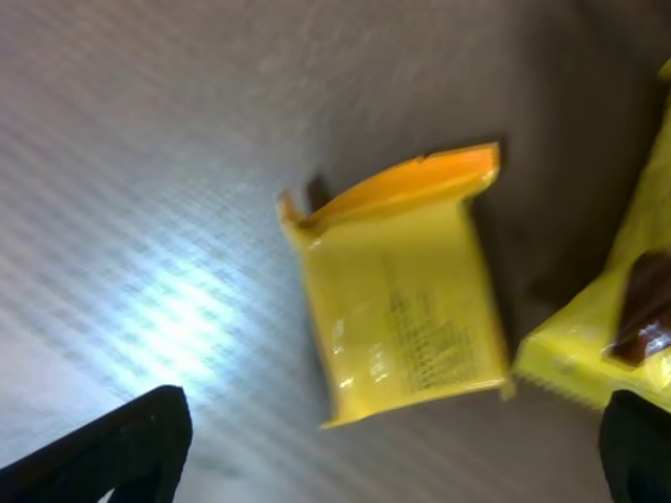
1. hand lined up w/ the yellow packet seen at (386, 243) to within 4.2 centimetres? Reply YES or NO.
YES
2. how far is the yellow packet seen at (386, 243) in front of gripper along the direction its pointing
1.5 inches
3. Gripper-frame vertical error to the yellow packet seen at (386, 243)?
up by 0.8 inches
